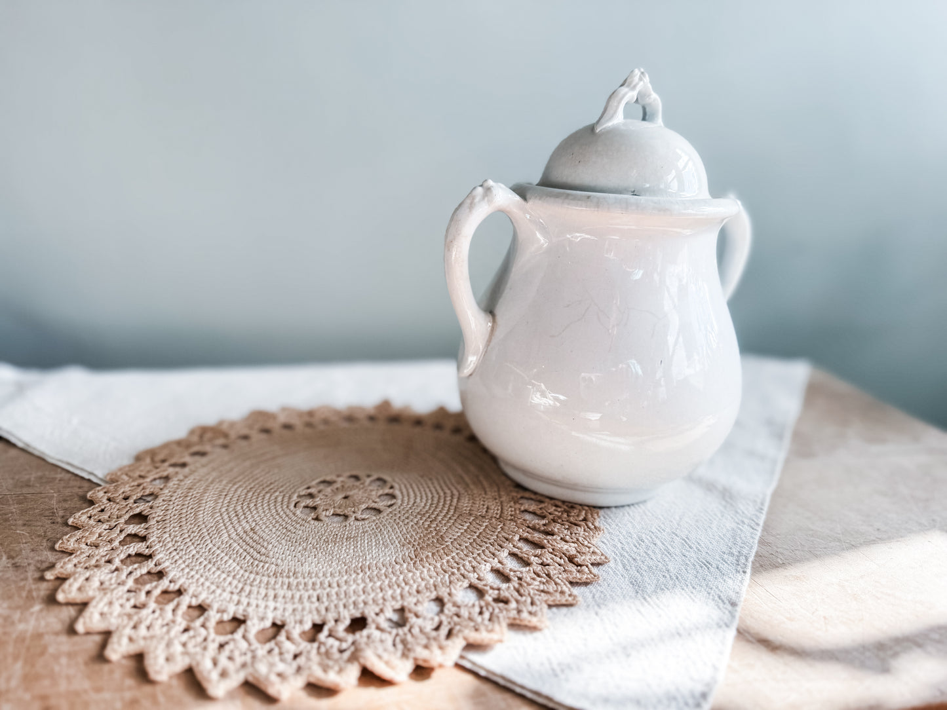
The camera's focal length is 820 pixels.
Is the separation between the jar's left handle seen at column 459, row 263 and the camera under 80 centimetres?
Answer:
Yes.
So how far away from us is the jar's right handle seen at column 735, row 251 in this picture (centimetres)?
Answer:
~42 centimetres.
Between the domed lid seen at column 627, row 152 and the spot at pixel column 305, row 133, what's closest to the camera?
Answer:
The domed lid seen at column 627, row 152.
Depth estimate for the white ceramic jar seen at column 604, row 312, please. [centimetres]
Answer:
~34 centimetres.
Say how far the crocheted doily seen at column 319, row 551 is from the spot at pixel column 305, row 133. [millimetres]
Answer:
~347 millimetres.
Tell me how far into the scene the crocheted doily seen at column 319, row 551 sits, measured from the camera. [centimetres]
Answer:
~34 centimetres.
